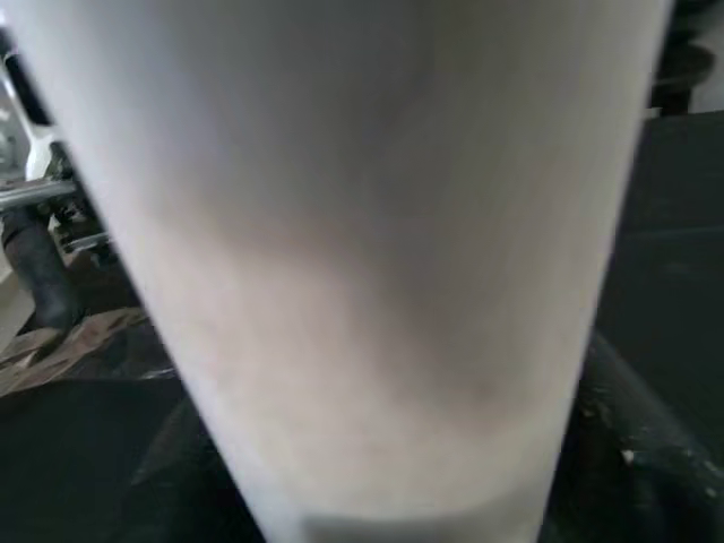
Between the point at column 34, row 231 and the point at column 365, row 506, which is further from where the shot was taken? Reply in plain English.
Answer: Given the point at column 365, row 506 and the point at column 34, row 231, the farther one from the lens is the point at column 34, row 231.
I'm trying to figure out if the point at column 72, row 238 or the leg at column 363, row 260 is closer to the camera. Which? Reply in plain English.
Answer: Comparing the point at column 72, row 238 and the leg at column 363, row 260, the smaller distance from the camera belongs to the leg at column 363, row 260.
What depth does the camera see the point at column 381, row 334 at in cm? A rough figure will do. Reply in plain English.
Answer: Along the camera's viewing axis, the point at column 381, row 334 is 5 centimeters out.
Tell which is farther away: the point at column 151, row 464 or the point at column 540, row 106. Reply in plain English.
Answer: For the point at column 151, row 464 versus the point at column 540, row 106, the deeper object is the point at column 151, row 464.
